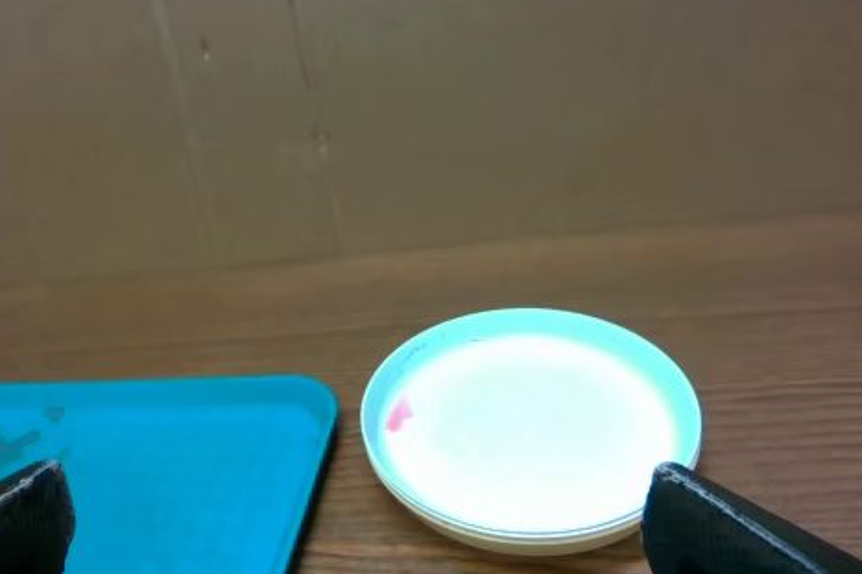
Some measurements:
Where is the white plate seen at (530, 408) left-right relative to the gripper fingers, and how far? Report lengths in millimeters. 106 millimeters right, roughly.
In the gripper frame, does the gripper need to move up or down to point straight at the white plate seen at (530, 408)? Shift down.
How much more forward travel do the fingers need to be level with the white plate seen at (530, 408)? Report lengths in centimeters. Roughly 22.7 centimeters ahead of the tips.
